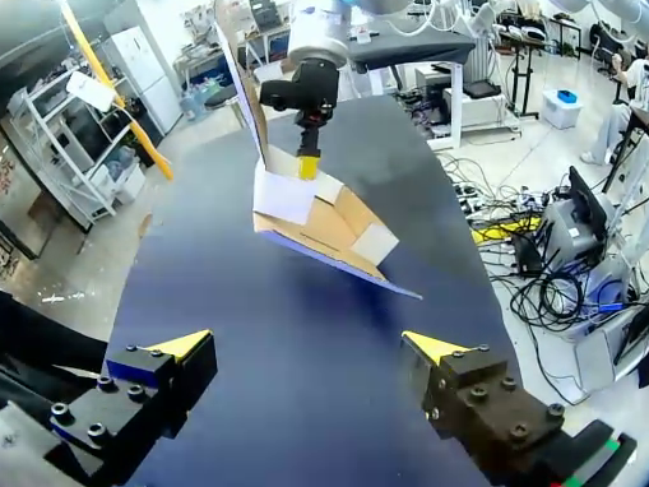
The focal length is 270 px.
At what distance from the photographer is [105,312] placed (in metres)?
1.527

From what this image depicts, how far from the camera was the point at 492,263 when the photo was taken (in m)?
0.988

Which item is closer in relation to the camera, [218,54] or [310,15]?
[310,15]

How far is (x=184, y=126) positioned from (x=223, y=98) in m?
2.443

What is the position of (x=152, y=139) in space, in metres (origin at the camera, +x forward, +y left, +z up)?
(3.066, 2.435, 1.488)

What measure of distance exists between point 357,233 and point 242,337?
0.695 ft

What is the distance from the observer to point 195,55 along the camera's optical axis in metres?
3.210

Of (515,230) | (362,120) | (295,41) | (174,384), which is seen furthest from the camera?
(515,230)

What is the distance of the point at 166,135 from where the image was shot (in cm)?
331.5

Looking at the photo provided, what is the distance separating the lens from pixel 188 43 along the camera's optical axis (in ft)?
10.827

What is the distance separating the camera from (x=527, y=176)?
1312 millimetres

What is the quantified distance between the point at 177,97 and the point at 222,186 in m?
4.318

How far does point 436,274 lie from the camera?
1.103ft

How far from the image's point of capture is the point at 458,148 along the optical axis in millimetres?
1583

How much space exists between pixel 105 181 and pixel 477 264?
10.806 ft

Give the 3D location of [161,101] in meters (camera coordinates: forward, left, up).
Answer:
(3.135, 2.457, 2.179)

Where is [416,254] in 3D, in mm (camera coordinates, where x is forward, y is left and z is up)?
(363, -129, -15)

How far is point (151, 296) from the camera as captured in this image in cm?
43.8

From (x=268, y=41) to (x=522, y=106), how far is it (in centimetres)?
362.3

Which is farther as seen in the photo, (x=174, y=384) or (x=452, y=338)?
(x=452, y=338)

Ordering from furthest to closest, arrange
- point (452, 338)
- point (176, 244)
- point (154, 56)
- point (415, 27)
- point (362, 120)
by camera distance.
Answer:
point (154, 56) > point (415, 27) > point (362, 120) > point (176, 244) > point (452, 338)

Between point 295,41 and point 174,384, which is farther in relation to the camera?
point 295,41

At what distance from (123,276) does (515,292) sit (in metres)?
2.520
